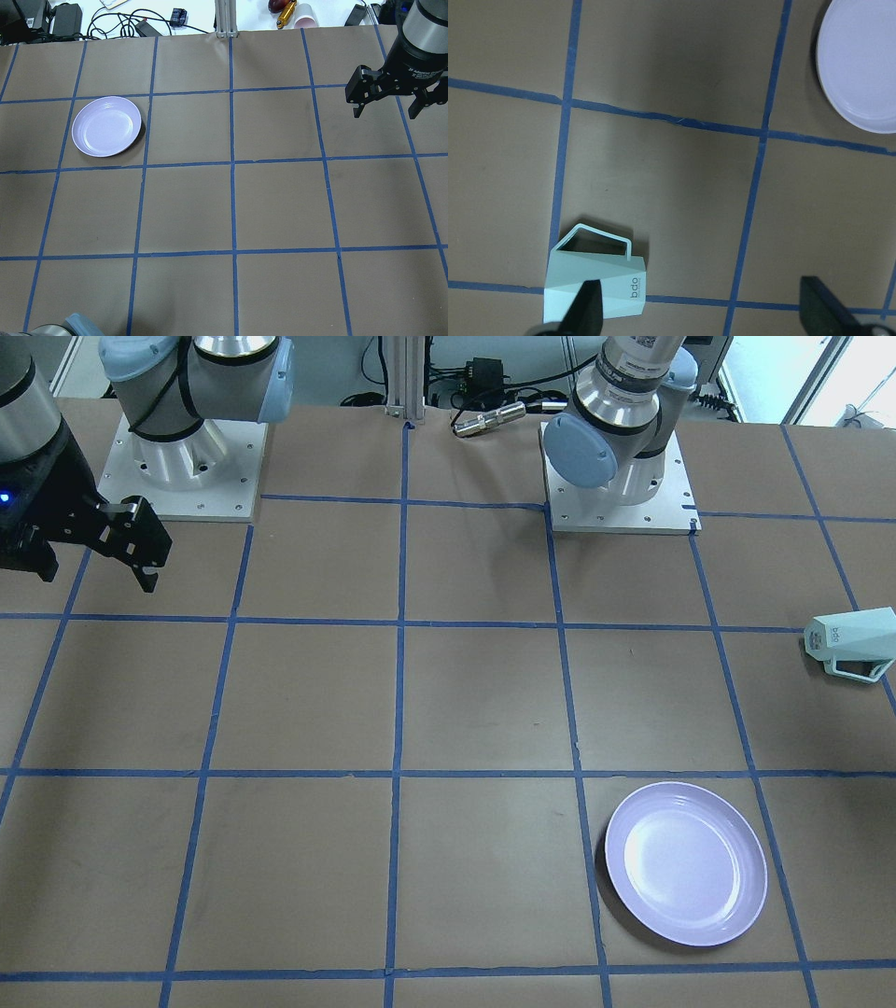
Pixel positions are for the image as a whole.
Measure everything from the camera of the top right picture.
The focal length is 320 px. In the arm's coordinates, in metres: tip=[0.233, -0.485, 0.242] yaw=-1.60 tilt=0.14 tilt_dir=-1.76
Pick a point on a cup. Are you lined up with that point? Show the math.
Cup: at (619, 286)
Spot straight below the gripper: (656, 188)
Offset right in the picture ≈ -0.047 m
Offset up in the picture ≈ -0.095 m
Picture right, in the arm's axes = (cos(yaw), sin(yaw)) = (cos(-1.60), sin(-1.60)) = (-0.029, -1.000)
Picture up, in the arm's axes = (-sin(yaw), cos(yaw)) = (1.000, -0.029)
Move = offset right · picture right + offset up · picture up = -0.047 · (-0.029, -1.000) + (-0.095) · (1.000, -0.029) = (-0.094, 0.050) m
Goal = tip + move = (0.233, -0.485) + (-0.094, 0.050) = (0.139, -0.435) m
Distance to move = √((-0.094)² + 0.050²) = 0.106 m
Lined up (within 0.02 m)? 0.106 ≥ 0.02, so no
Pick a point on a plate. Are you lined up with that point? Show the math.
Plate: at (860, 66)
Spot straight below the gripper: (656, 188)
Offset right in the picture ≈ 0.260 m
Offset up in the picture ≈ 0.148 m
Picture right, in the arm's axes = (cos(yaw), sin(yaw)) = (cos(-1.60), sin(-1.60)) = (-0.029, -1.000)
Picture up, in the arm's axes = (-sin(yaw), cos(yaw)) = (1.000, -0.029)
Move = offset right · picture right + offset up · picture up = 0.260 · (-0.029, -1.000) + 0.148 · (1.000, -0.029) = (0.140, -0.264) m
Goal = tip + move = (0.233, -0.485) + (0.140, -0.264) = (0.373, -0.749) m
Distance to move = √(0.140² + (-0.264)²) = 0.299 m
Lined up (within 0.02 m)? 0.299 ≥ 0.02, so no
